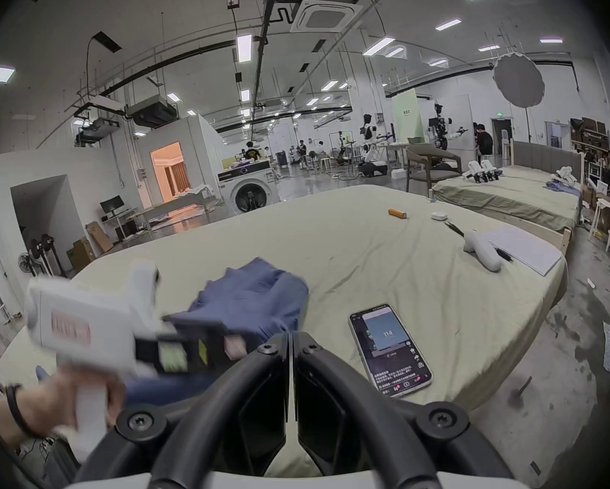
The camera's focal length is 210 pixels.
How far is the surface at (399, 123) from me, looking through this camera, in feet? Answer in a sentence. It's roughly 16.1 ft from the lens.
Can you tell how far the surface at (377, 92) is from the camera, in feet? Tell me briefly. 19.5 ft.
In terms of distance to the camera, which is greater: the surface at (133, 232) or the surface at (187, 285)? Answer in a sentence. The surface at (133, 232) is farther.
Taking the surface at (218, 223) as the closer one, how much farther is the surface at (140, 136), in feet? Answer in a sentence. The gap is 13.1 ft.
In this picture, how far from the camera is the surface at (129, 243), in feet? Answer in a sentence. I'd estimate 13.8 ft.
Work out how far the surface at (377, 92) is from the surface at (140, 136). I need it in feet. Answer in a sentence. My estimate is 27.6 ft.
